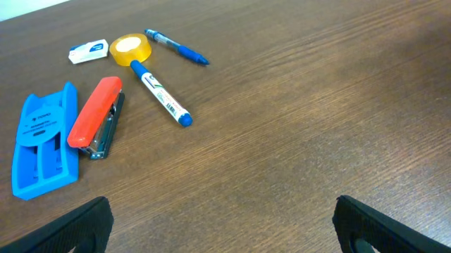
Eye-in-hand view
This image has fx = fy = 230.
- If the photo were mistakenly rotated 180 degrees and then flipped left-to-right, which side of centre would the yellow tape roll be on, left or right?
- left
- Is the yellow tape roll closer to the image's right edge than to its left edge?
- no
